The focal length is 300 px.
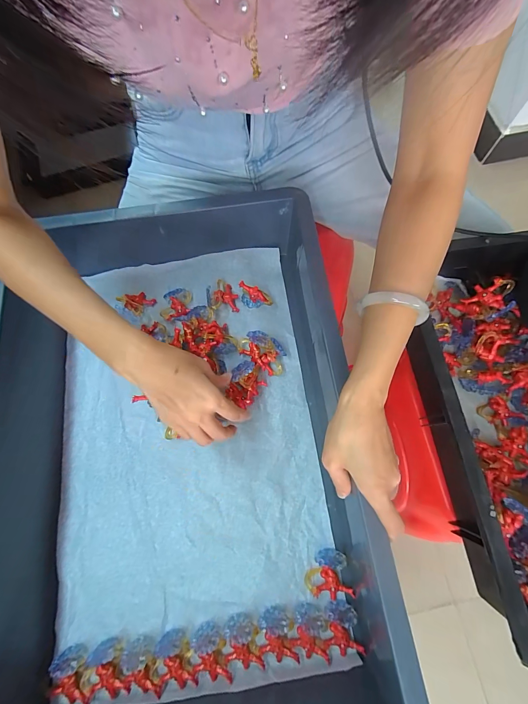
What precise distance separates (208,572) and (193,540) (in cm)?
4.0

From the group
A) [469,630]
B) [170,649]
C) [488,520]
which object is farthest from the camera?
[469,630]

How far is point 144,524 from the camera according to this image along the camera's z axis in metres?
0.393

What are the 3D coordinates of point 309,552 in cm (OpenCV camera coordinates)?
(5.8, 25.7, 38.5)

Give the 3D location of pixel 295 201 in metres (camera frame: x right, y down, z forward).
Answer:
(0.043, -0.205, 0.410)

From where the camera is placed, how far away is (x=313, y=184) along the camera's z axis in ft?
1.502

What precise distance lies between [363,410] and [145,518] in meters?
0.319

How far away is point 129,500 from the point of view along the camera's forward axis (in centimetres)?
40.3

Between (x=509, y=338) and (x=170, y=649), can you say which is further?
(x=509, y=338)

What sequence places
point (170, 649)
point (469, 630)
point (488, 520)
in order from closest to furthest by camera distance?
point (488, 520) → point (170, 649) → point (469, 630)

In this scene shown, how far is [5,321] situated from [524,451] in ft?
2.195

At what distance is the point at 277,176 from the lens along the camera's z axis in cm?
44.9

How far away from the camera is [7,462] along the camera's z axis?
35.4cm

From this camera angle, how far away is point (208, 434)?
1.116ft

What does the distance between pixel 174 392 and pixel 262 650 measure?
324mm

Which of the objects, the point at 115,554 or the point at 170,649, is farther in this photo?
the point at 115,554

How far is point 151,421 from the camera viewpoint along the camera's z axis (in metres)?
0.436

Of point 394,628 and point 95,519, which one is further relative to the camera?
point 95,519

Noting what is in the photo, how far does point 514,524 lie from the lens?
0.320 metres

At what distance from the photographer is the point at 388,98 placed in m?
0.431

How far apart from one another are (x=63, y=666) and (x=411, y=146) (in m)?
0.642

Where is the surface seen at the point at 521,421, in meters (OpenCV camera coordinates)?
(0.337, 0.092, 0.395)

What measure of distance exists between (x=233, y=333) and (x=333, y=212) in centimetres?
24.7
